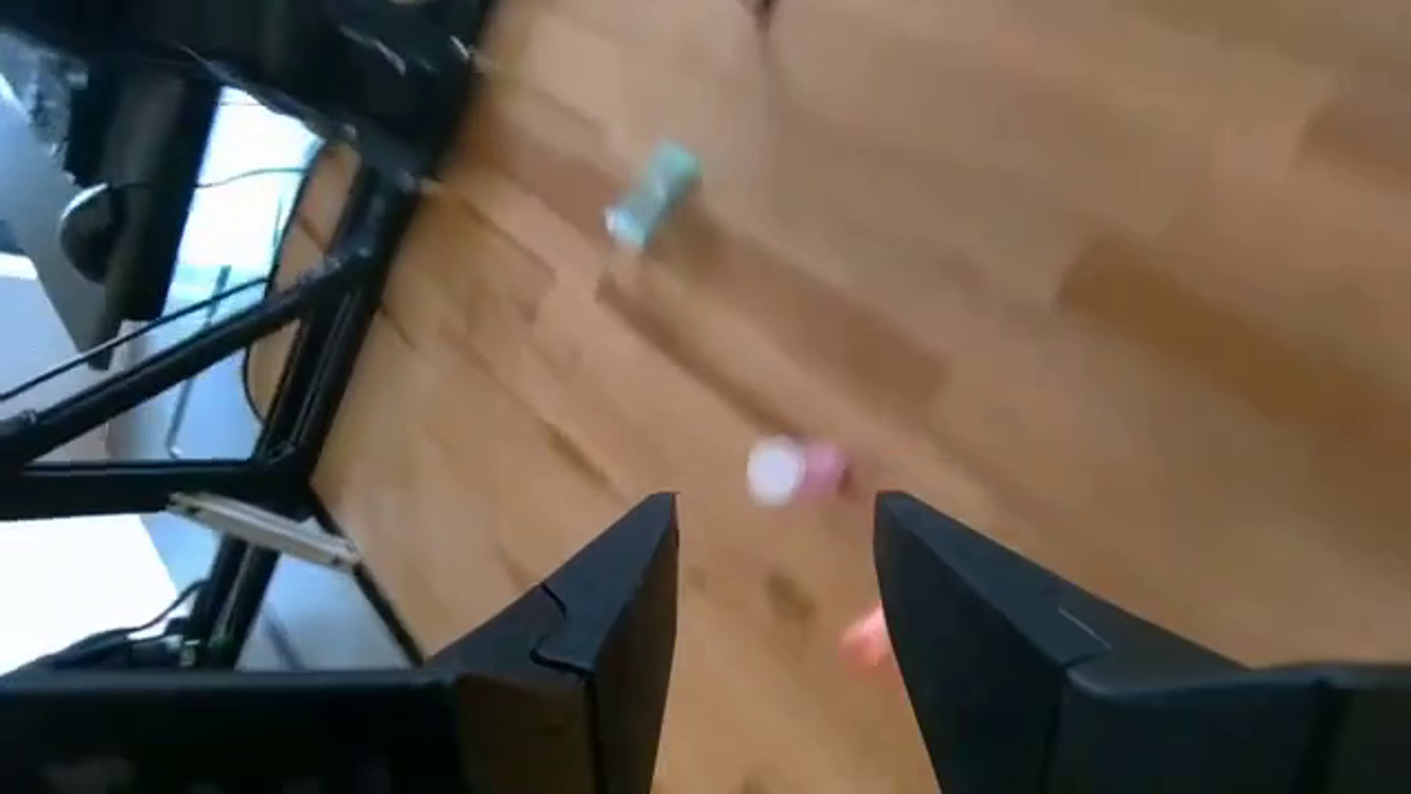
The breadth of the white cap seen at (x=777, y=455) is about 1.0 in.
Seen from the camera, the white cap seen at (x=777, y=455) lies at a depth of 12.7 in.
